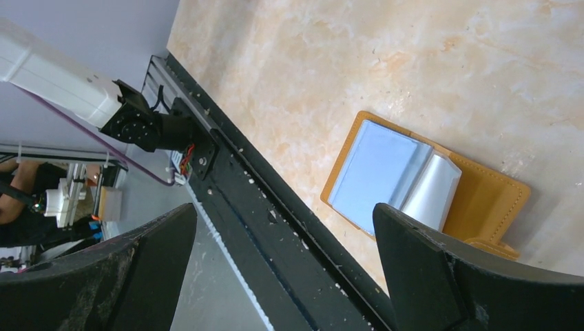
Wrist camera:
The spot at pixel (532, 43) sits 0.206 m from the camera.
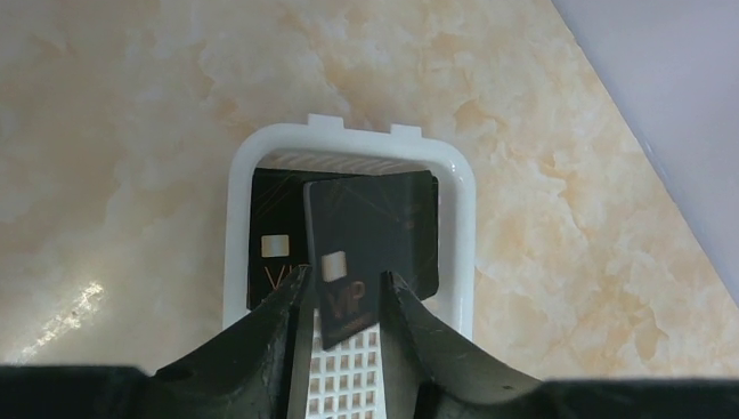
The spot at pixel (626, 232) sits 0.324 m from the camera.
